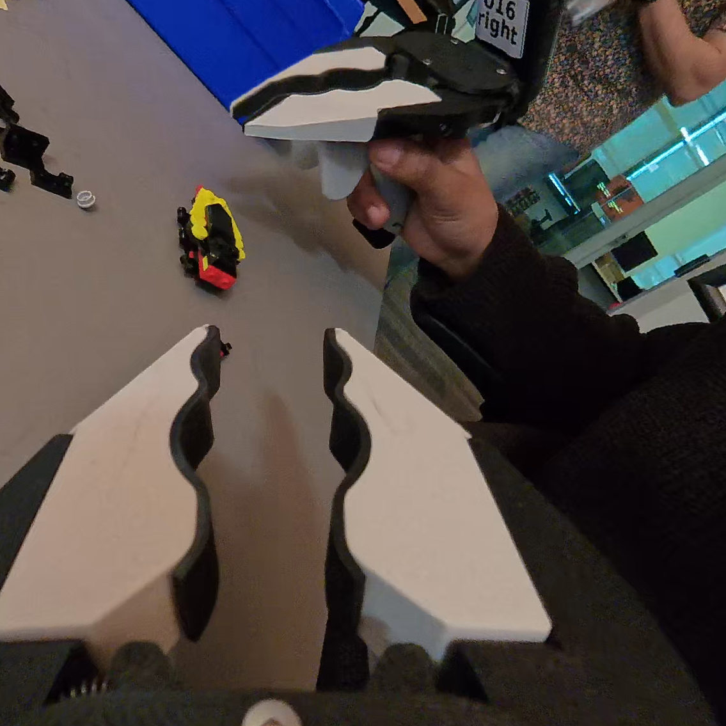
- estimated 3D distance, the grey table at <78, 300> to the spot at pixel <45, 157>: 8 cm
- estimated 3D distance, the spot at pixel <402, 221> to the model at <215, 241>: 15 cm
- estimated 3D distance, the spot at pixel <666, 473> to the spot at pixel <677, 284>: 309 cm
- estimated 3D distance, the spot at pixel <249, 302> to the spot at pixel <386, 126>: 11 cm
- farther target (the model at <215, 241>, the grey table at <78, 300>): the model
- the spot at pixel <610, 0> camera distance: 121 cm
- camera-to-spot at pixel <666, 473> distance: 25 cm
